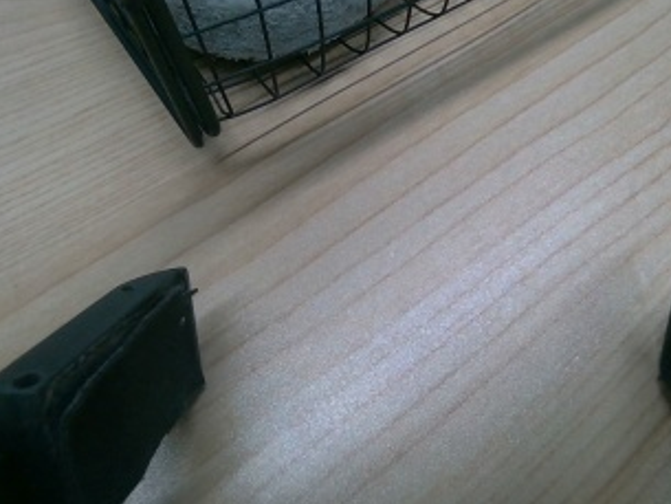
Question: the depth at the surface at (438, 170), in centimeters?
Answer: About 11.9 cm.

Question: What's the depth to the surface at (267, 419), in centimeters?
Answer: Around 9.5 cm.

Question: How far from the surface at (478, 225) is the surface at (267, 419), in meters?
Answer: Straight line: 0.063 m.

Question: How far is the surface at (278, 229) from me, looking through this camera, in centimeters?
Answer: I'd estimate 11.5 cm.

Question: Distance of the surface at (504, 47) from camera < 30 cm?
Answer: yes

